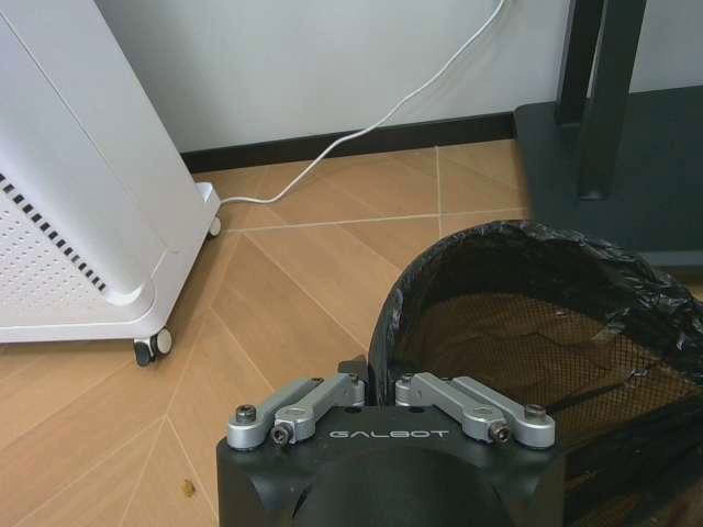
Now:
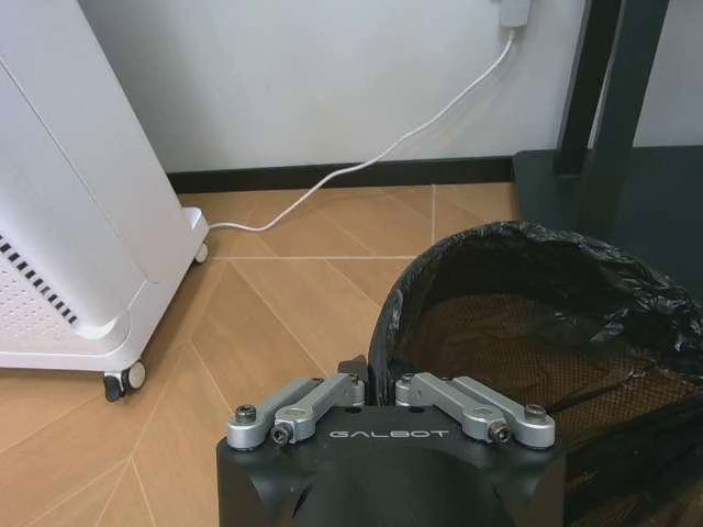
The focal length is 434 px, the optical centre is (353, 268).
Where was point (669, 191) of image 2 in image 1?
[671, 131]
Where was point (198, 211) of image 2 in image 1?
[209, 186]
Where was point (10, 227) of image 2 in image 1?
[40, 198]
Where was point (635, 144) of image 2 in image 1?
[632, 91]
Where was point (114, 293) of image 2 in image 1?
[138, 262]
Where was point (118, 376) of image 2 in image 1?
[147, 342]
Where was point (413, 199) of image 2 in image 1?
[418, 161]
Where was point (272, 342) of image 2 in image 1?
[291, 303]
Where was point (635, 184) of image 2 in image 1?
[637, 128]
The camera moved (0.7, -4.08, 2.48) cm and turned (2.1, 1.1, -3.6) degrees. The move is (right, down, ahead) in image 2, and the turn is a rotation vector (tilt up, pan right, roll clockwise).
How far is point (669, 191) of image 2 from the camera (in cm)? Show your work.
Same point in image 1: (671, 131)
Lens distortion: small
With the camera's turn undone = (671, 131) rotated by (-2.1, -1.1, 3.6) degrees = (663, 169)
Shift in y = 169 - 191 = -22 px
Pixels from centre = 169 - 268 = -99 px
Depth = (focal length · move down - pixels from centre · move ahead) / shift = (434 · (-4.08) - (-99) · 2.48) / (-22) = (-1770.72 - (-245.52)) / (-22) = -1525.2 / (-22) = 69.3 cm
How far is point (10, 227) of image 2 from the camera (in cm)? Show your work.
Same point in image 1: (40, 198)
Lens distortion: small
With the camera's turn undone = (40, 198) rotated by (-2.1, -1.1, 3.6) degrees = (34, 193)
Shift in y = 193 - 227 = -34 px
Pixels from centre = 193 - 268 = -75 px
Depth = (focal length · move down - pixels from centre · move ahead) / shift = (434 · (-4.08) - (-75) · 2.48) / (-34) = (-1770.72 - (-186)) / (-34) = -1584.72 / (-34) = 46.6 cm
